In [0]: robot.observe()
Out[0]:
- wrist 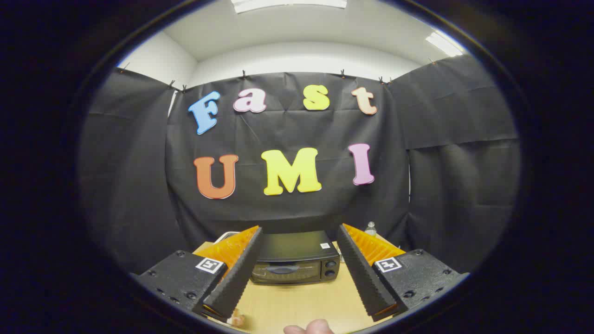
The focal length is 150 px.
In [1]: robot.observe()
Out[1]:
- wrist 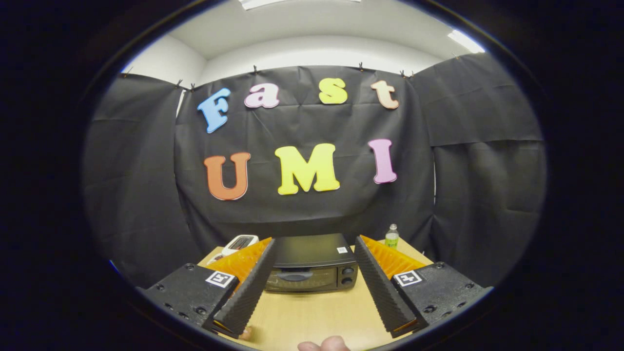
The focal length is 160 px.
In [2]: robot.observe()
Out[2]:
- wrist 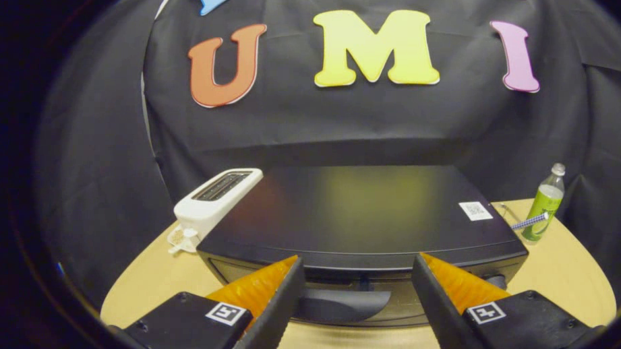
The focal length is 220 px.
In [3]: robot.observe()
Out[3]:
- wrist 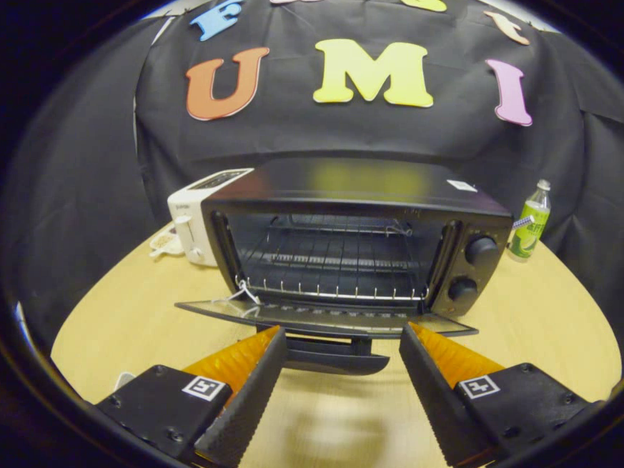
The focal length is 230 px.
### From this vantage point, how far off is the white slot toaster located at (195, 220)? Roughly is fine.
I'd estimate 364mm.

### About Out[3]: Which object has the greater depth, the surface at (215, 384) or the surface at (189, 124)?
The surface at (189, 124), I'd say.

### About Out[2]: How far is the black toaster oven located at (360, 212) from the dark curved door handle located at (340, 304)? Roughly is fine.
Roughly 110mm.

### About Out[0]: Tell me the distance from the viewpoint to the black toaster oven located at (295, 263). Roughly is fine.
Approximately 390mm.

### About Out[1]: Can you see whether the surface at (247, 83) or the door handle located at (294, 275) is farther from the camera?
My answer is the surface at (247, 83).

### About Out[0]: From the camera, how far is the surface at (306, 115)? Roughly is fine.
That's 932mm.

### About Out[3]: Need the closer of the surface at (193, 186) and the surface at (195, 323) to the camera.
The surface at (195, 323) is closer.

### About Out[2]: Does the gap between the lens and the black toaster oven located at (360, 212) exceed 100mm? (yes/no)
yes

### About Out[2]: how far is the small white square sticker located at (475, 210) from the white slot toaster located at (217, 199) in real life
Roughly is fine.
Just about 375mm.

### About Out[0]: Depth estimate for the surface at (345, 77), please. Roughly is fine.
Estimated at 1003mm.

